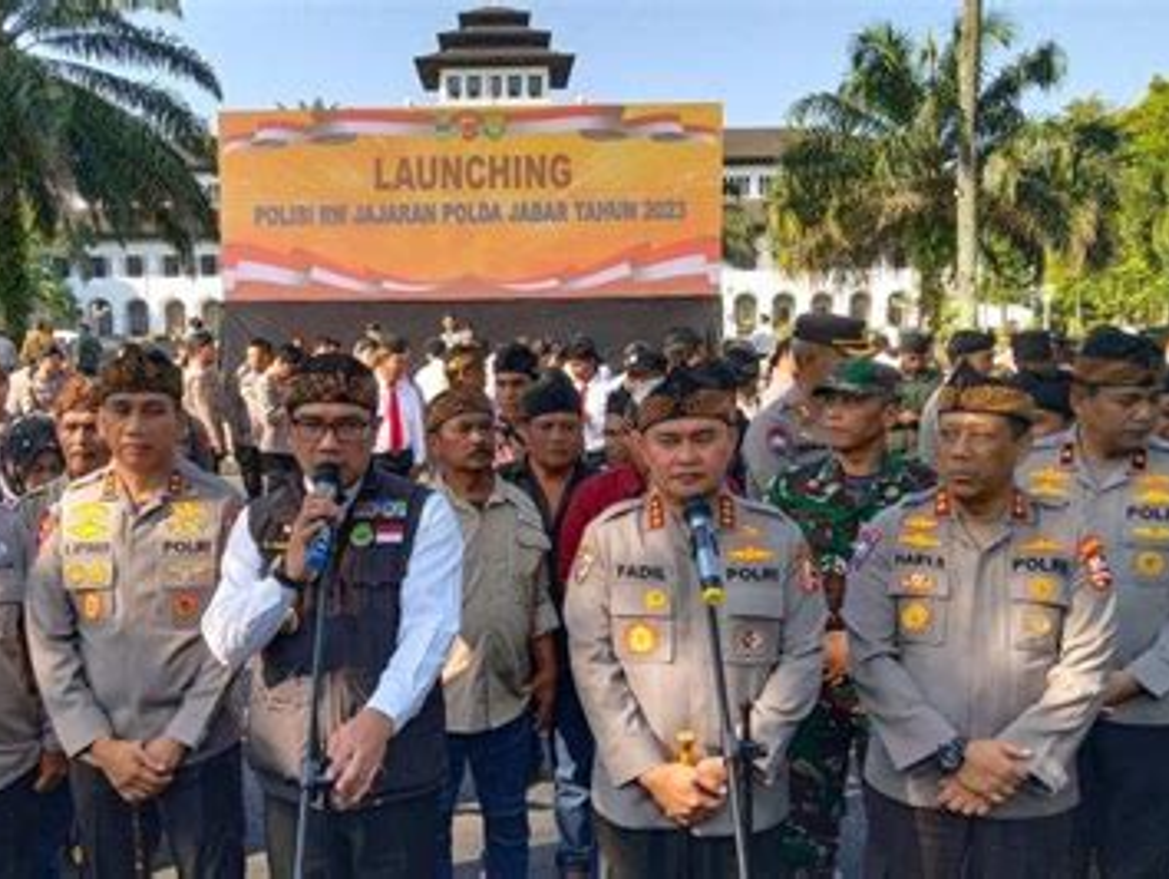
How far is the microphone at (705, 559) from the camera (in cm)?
298.6
